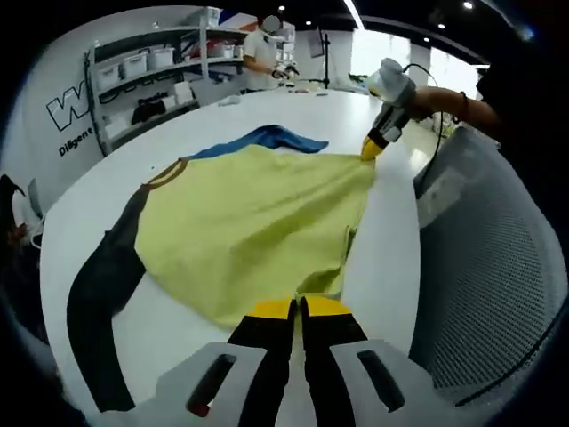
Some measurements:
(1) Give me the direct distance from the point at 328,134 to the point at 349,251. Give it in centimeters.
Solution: ~39.6 centimeters
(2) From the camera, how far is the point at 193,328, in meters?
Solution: I'd say 0.141 meters.
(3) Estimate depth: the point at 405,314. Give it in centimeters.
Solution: About 14.7 centimeters from the camera.
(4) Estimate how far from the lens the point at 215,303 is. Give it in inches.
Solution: 6.2 inches.
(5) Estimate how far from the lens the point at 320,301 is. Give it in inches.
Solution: 3.8 inches.
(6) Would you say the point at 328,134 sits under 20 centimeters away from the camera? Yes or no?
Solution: no
